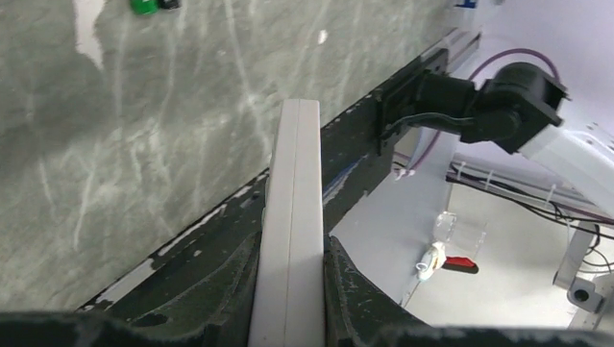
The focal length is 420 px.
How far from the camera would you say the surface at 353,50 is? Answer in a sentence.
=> Seen from the camera, the surface at 353,50 lies at a depth of 35.4 cm.
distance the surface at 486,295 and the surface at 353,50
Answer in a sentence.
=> The surface at 486,295 and the surface at 353,50 sit about 105.9 cm from each other.
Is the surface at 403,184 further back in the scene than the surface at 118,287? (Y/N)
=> Y.
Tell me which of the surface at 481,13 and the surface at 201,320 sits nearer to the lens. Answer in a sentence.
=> Of the surface at 481,13 and the surface at 201,320, the one in front from the camera's view is the surface at 201,320.
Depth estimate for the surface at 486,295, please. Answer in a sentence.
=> The surface at 486,295 is at a depth of 117.7 cm.
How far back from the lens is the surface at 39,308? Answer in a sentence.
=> The z-distance from the camera to the surface at 39,308 is 18.2 cm.
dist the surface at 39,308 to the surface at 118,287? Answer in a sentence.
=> The straight-line distance between the surface at 39,308 and the surface at 118,287 is 3.9 cm.
